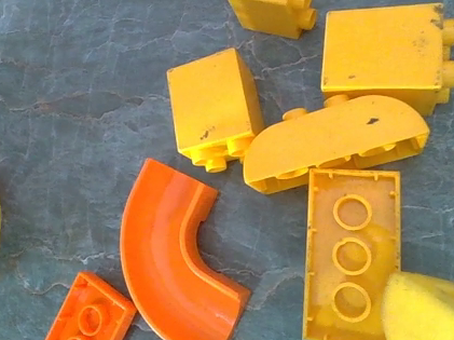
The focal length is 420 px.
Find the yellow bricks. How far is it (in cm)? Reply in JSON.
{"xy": [359, 133], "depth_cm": 14.5}
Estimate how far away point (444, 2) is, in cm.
17.4
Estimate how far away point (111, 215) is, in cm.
21.5
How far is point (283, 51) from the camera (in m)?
0.20
